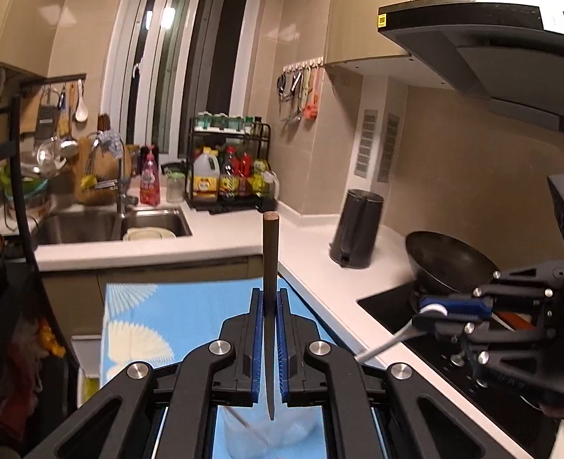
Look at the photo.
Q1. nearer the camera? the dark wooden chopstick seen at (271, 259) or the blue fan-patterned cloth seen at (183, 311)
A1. The dark wooden chopstick.

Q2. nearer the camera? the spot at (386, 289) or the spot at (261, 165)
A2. The spot at (386, 289).

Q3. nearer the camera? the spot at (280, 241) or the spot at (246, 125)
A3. The spot at (280, 241).

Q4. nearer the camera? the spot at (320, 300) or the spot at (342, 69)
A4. The spot at (320, 300).

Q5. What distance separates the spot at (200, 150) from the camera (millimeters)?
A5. 1167 mm.

